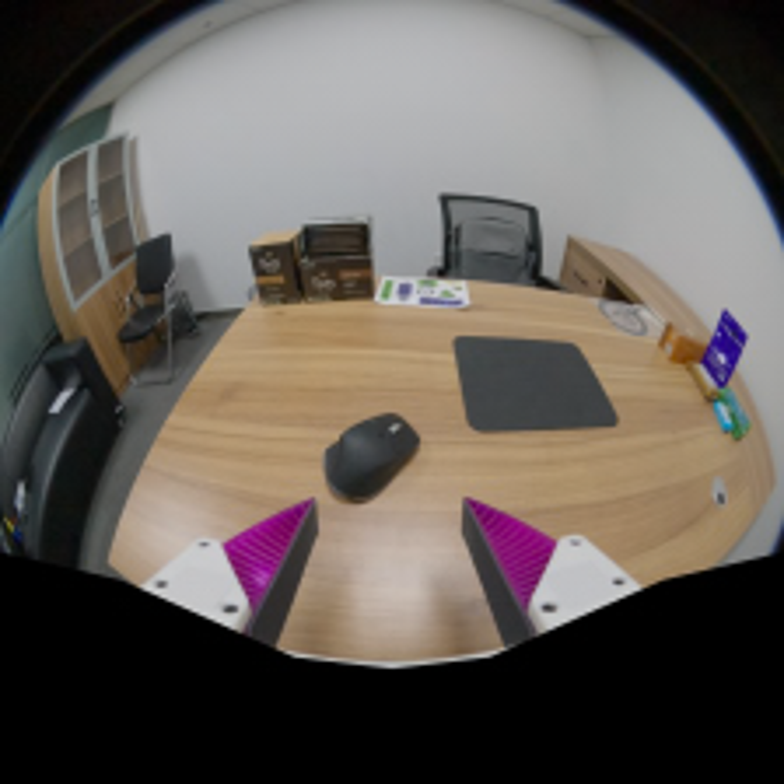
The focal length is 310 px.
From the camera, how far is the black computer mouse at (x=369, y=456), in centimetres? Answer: about 30.7 centimetres
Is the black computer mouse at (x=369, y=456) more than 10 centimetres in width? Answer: nope
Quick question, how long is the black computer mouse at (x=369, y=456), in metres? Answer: about 0.105 metres
